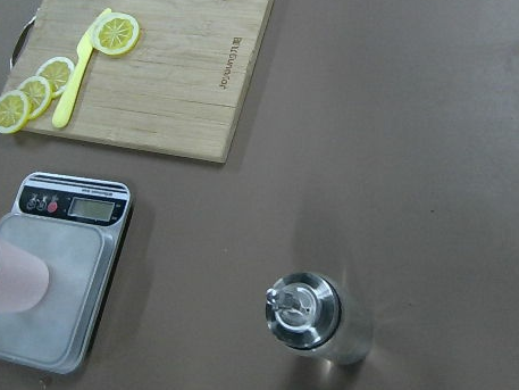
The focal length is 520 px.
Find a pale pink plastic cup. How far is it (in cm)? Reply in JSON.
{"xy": [7, 279], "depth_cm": 49.2}
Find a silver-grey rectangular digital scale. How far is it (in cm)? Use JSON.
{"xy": [68, 220], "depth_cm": 58.9}
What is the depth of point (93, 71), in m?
0.66
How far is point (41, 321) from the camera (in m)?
0.54
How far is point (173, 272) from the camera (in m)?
0.56
